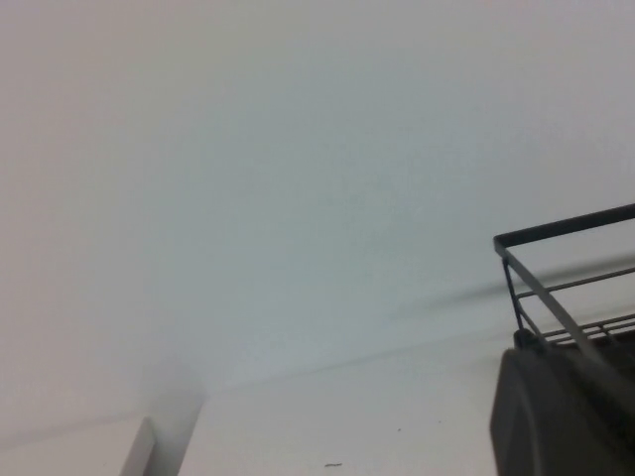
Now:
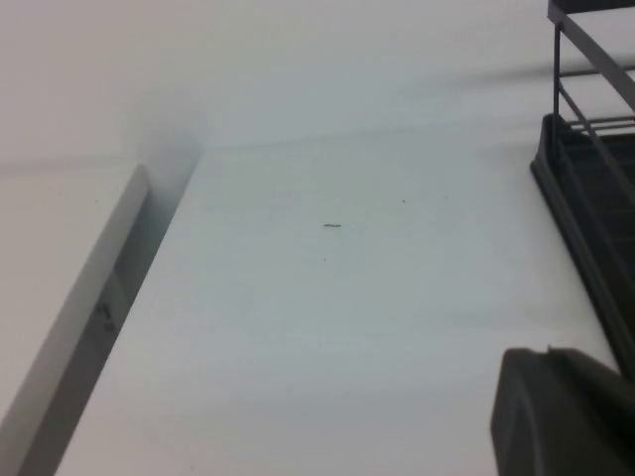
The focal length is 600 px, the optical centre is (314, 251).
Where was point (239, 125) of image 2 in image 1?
[238, 368]
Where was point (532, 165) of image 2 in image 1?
hidden
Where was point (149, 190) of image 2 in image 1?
[155, 441]
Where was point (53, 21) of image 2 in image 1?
[65, 301]
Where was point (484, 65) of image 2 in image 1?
[452, 290]
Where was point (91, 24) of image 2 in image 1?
[100, 299]
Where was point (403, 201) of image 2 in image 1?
[398, 429]
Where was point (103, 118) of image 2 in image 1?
[111, 378]
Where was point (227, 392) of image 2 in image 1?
out of view
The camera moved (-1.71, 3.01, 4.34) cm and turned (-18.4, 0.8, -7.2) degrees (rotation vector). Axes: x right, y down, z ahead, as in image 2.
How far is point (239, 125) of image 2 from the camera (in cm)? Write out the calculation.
Same point in image 1: (238, 368)
Lens distortion: small
With the camera's turn undone = (238, 368) rotated by (18.4, -0.8, 7.2) degrees = (228, 163)
Shift in y = 163 - 125 = 38 px
Pixels from centre = 163 - 251 = -88 px
Depth = (focal length * move down - pixels from centre * move ahead) / shift = (600 * 3.01 - (-88) * 4.34) / 38 = (1806 - (-381.92)) / 38 = 2187.92 / 38 = 57.6 cm
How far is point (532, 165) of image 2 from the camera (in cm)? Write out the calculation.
Same point in image 1: hidden, so can't triangulate
Estimated depth ≈ 49.9 cm
